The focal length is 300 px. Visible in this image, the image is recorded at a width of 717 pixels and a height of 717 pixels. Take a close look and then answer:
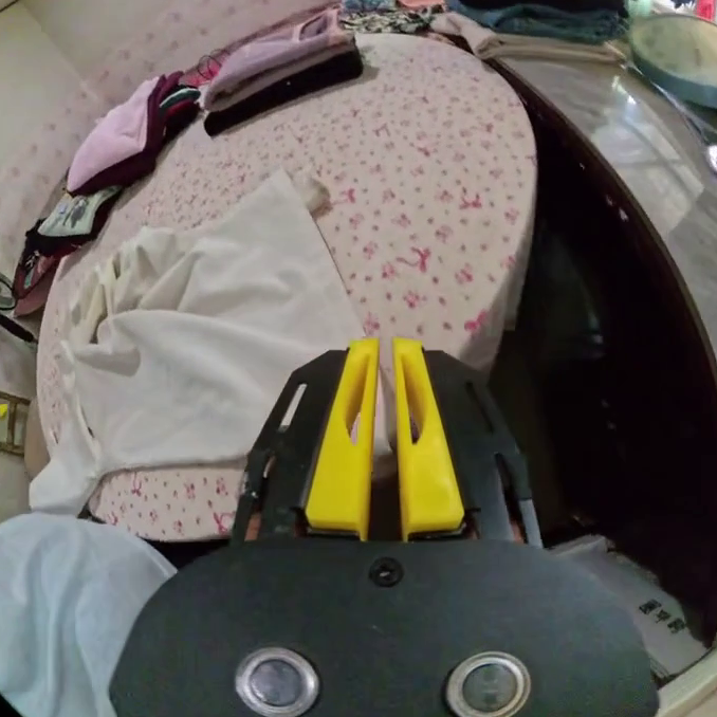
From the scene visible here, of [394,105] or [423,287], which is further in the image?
[394,105]

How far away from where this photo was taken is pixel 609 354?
0.471 m

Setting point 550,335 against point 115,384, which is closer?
point 115,384

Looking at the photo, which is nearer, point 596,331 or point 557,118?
point 557,118

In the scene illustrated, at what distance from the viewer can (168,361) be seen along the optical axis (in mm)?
338

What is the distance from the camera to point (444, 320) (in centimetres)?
25.8

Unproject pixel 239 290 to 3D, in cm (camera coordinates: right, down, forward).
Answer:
(-14.4, -8.0, 33.8)

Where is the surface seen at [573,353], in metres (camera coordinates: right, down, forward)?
(0.531, -0.006, 0.617)

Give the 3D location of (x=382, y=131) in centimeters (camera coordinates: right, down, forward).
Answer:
(3.0, -33.4, 36.2)

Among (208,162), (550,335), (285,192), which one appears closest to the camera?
(285,192)

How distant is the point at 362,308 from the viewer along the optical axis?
28.6cm

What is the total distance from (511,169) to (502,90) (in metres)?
0.230

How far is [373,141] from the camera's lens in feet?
1.176

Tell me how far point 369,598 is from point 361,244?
312mm

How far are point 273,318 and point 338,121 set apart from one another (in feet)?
1.203

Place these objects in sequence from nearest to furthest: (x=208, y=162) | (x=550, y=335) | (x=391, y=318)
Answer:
1. (x=391, y=318)
2. (x=208, y=162)
3. (x=550, y=335)

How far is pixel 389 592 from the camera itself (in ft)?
0.141

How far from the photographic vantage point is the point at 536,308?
2.444 ft

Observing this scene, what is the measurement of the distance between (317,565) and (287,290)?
0.299 m

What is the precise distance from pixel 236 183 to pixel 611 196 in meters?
0.553

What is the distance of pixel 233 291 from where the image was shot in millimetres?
341

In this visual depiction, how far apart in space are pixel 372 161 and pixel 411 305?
22.8 cm

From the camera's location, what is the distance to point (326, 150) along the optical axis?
38.1cm
